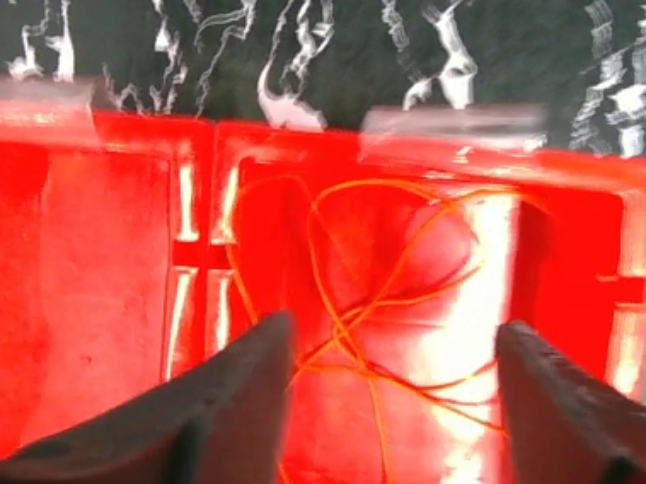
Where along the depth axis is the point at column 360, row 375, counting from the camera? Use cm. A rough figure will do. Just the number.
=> 26
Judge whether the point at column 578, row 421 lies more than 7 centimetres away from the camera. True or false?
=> True.
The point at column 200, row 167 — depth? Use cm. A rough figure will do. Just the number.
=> 17
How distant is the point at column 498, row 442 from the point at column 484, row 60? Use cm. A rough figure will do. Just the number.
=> 15
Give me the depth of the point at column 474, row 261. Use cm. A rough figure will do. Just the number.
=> 25
